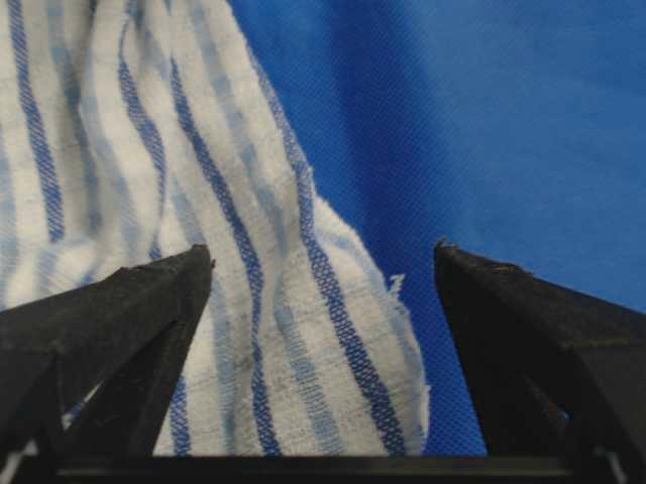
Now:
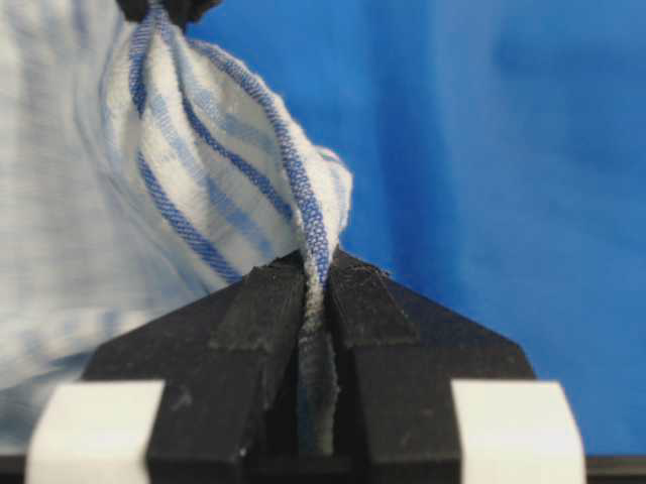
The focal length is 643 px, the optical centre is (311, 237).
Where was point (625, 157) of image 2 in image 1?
out of view
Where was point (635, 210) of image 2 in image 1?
out of view
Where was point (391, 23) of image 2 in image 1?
out of view
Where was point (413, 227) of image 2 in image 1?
[384, 169]
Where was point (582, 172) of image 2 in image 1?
[605, 84]
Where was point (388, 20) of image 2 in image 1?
out of view
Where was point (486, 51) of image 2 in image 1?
out of view
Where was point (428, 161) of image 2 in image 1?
[400, 82]
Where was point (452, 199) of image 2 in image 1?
[435, 128]
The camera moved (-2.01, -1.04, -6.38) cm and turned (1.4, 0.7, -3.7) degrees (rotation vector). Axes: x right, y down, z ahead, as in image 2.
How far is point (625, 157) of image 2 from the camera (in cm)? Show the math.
Match in image 1: out of view, so can't triangulate
Depth by eye ~ 27.1 cm
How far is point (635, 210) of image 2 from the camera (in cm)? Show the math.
Match in image 1: out of view, so can't triangulate
Depth by eye ~ 26.7 cm
